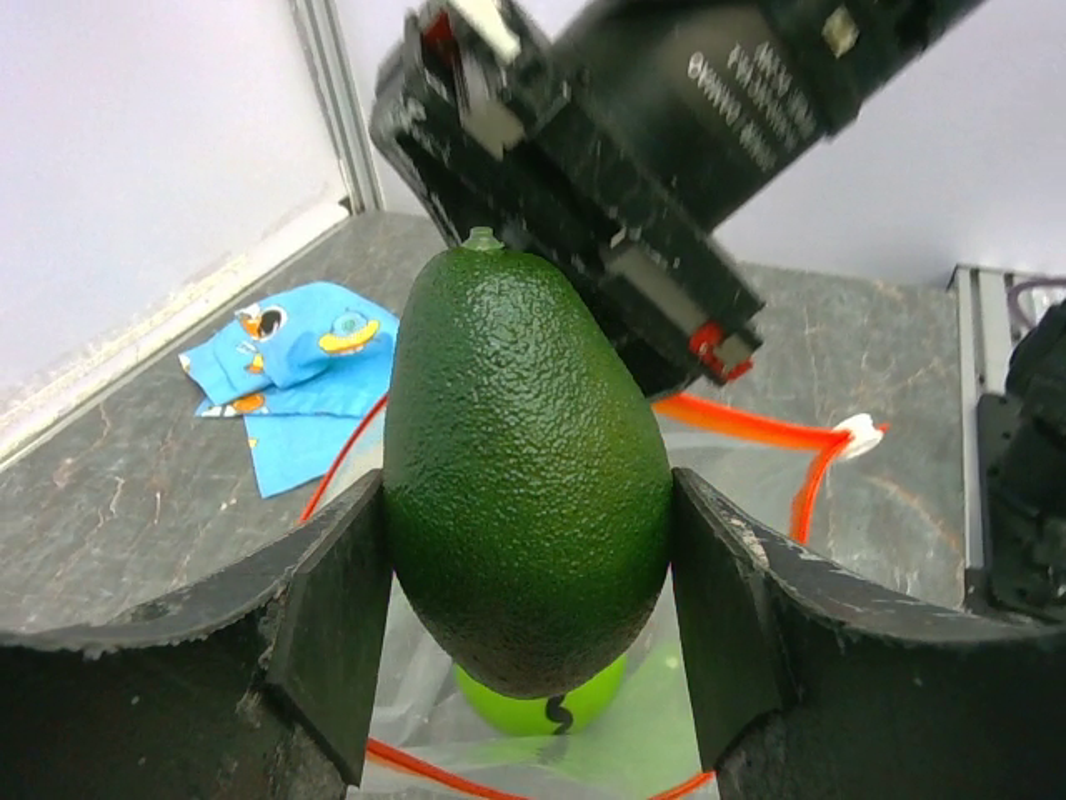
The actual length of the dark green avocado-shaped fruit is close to 87 mm.
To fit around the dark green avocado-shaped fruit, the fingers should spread 57 mm.
